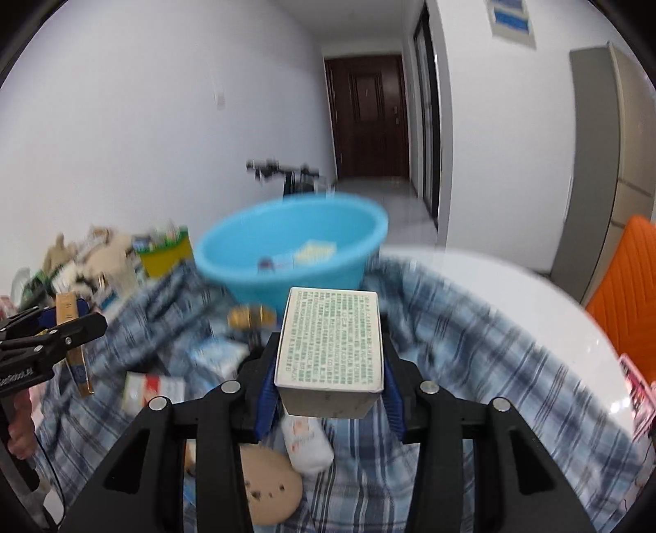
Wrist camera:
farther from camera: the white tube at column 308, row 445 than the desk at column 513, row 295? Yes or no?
No

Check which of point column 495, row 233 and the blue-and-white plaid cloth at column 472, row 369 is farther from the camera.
Point column 495, row 233

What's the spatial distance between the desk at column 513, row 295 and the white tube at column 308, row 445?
40.6 cm

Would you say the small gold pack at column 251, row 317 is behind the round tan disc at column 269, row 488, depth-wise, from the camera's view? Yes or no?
Yes

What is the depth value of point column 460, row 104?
100.5 cm

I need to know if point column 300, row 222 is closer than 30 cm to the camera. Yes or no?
No

